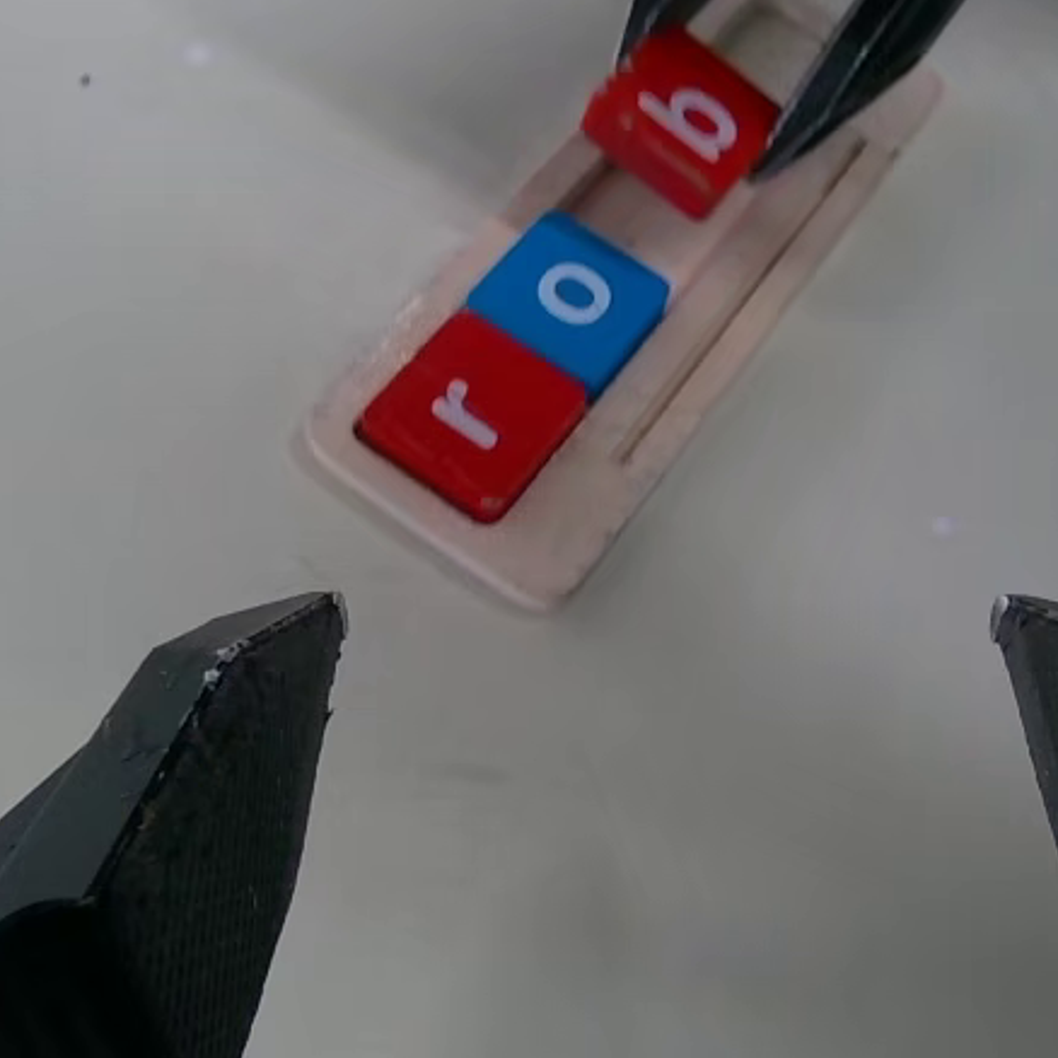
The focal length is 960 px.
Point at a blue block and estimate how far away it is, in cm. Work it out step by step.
Position in the image: (566, 291)
Edges: (507, 251), (639, 346)
Span in the image = √((639 − 507)² + (346 − 251)²) = 163 px
Real span ≈ 3.3 cm
Distance = focal length × real span / span in the image = 960 × 3.3 / 163 = 19.4 cm
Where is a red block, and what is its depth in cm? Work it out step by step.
Position in the image: (677, 119)
Edges: (616, 71), (748, 169)
Span in the image = √((748 − 616)² + (169 − 71)²) = 164 px
Real span ≈ 3.2 cm
Distance = focal length × real span / span in the image = 960 × 3.2 / 164 = 18.7 cm
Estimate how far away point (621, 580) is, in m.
0.177
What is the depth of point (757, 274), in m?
0.204
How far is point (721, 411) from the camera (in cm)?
19.3
